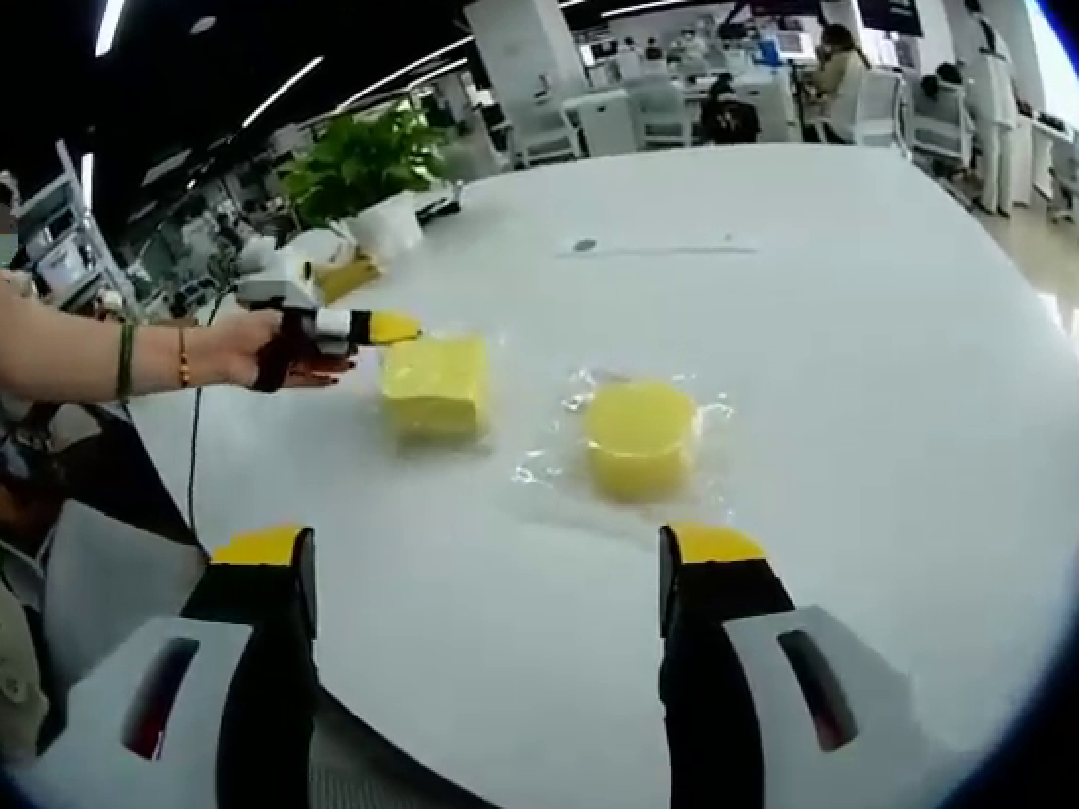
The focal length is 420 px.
Do you think the square yellow silicone block @ (438, 386) or the potted plant is closer to the camera?

square yellow silicone block

How wide do my fingers need to spread to hold the square yellow silicone block @ (438, 386)? (Unit: metres) Digits only.

0.093

How far away does the round yellow block @ (640, 434) sit from the point where this was shot? (Unit: metres) Digits only.

0.247

